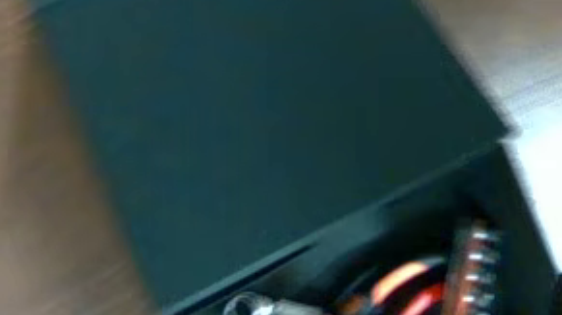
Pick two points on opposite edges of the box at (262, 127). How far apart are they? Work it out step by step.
True span ≈ 19.2 cm
Edges: (111, 192), (447, 49)
Span in pixels = √((447 − 111)² + (192 − 49)²) = 365 px
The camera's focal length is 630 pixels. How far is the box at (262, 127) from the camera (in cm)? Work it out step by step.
Distance = focal length × true span / span in pixels = 630 × 19.2 / 365 = 33.1 cm
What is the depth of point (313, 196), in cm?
30.7
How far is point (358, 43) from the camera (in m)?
0.343
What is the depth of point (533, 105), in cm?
41.8
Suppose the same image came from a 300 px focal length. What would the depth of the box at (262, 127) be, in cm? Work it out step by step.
Distance = focal length × true span / span in pixels = 300 × 19.2 / 365 = 15.8 cm
